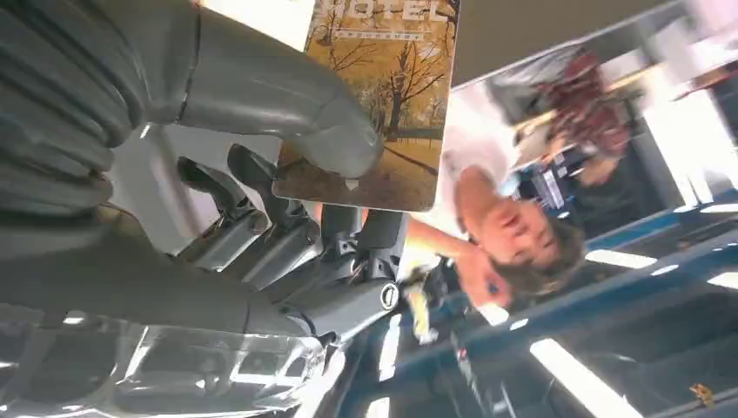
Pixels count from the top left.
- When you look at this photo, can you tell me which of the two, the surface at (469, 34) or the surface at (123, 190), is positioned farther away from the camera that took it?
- the surface at (123, 190)
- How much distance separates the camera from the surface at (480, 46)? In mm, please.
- 284 mm
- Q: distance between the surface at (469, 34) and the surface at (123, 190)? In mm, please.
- 1277 mm
